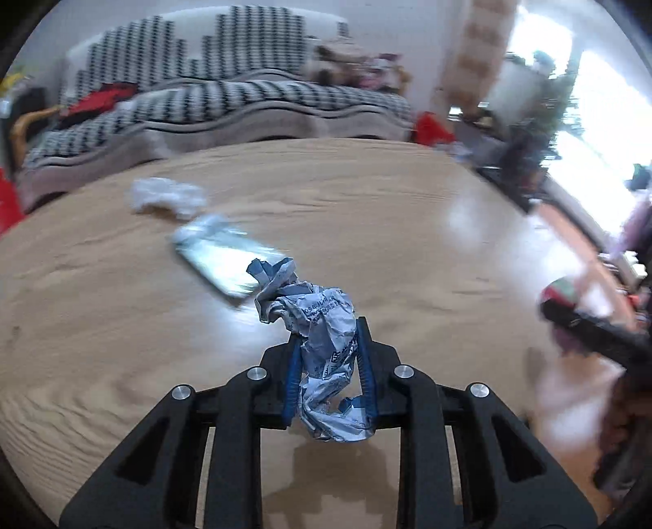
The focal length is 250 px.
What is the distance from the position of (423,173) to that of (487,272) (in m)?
0.251

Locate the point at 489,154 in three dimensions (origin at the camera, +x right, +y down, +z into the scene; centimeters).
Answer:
(150.9, -102.0, 181.4)

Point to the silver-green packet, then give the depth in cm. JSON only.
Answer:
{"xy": [221, 260], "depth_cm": 20.7}

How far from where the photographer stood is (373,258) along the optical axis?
0.258 m

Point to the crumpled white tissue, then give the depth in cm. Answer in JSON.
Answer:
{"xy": [167, 196], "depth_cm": 24.3}

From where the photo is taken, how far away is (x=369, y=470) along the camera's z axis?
0.123 meters

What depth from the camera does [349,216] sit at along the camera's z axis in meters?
0.301

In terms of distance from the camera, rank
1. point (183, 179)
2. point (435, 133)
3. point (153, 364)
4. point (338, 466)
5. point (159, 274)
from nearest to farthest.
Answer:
point (338, 466), point (153, 364), point (159, 274), point (183, 179), point (435, 133)

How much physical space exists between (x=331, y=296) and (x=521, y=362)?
0.768 ft

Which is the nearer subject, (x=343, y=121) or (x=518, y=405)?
(x=518, y=405)

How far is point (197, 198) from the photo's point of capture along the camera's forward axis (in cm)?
25.5

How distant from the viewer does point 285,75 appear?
1.002 metres

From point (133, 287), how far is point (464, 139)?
284.0 cm

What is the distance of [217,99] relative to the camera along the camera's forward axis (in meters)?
0.618

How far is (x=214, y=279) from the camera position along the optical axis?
0.194 m

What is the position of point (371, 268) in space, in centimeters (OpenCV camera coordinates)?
(4.4, 0.4, 24.8)

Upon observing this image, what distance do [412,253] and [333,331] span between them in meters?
0.201

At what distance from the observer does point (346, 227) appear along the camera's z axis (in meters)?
0.285

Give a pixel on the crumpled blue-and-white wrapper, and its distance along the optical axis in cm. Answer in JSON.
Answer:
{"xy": [322, 337], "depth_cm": 10.2}

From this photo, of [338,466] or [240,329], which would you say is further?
[240,329]
